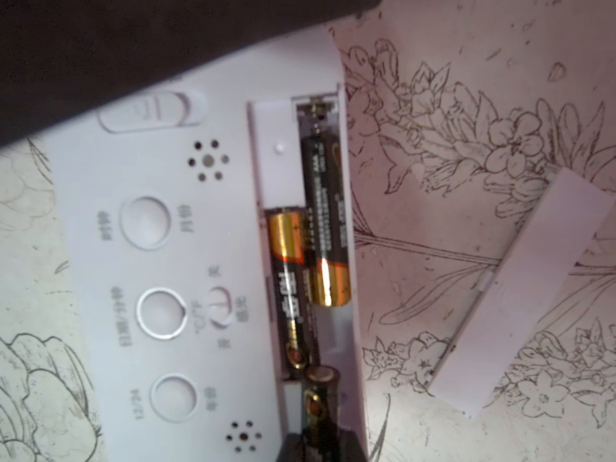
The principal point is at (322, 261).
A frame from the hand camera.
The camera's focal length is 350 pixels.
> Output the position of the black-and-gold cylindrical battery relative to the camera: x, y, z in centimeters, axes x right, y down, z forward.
(0.0, 4.3, 8.9)
